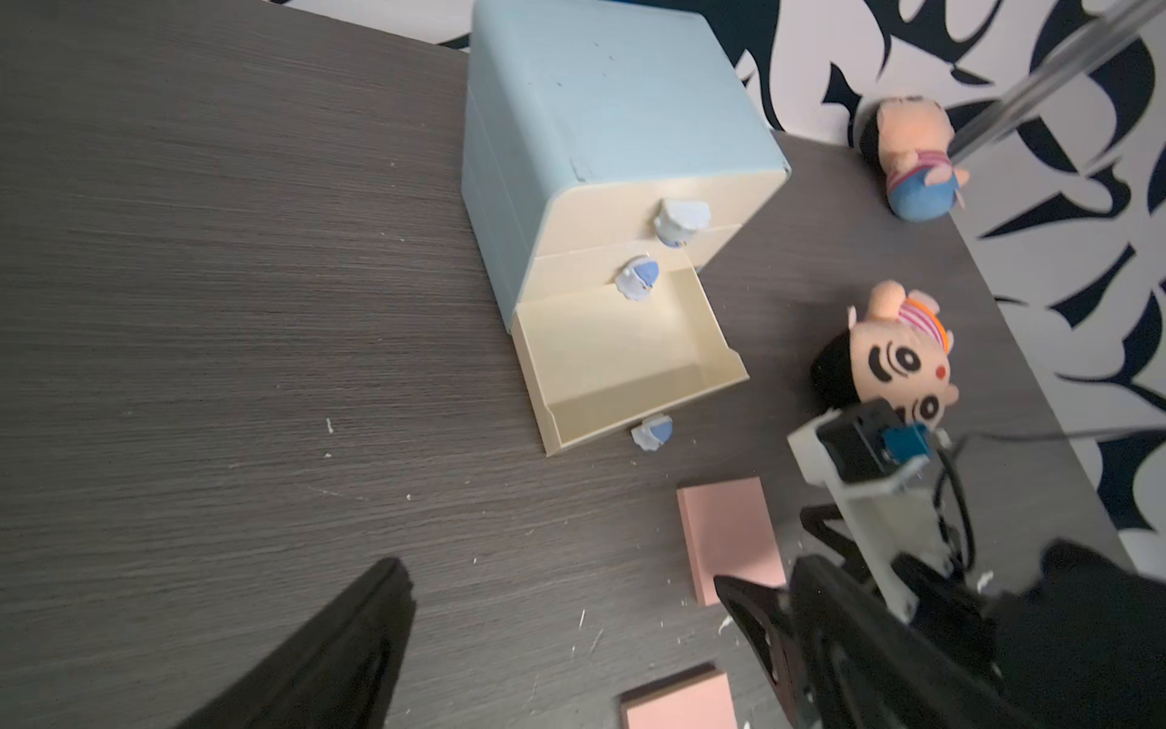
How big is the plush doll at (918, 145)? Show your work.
Physical span ≈ 16.4 cm
Edges: (907, 97), (935, 217)
Span in pixels = √((935 − 907)² + (217 − 97)²) = 123 px
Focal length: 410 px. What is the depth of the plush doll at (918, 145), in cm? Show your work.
Depth = focal length × physical span ÷ span in pixels = 410 × 16.4 ÷ 123 = 54.7 cm
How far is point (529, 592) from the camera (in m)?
0.267
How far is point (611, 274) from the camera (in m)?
0.289
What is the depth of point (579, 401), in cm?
31.9
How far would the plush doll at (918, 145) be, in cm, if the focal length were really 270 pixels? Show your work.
Depth = focal length × physical span ÷ span in pixels = 270 × 16.4 ÷ 123 = 36.0 cm
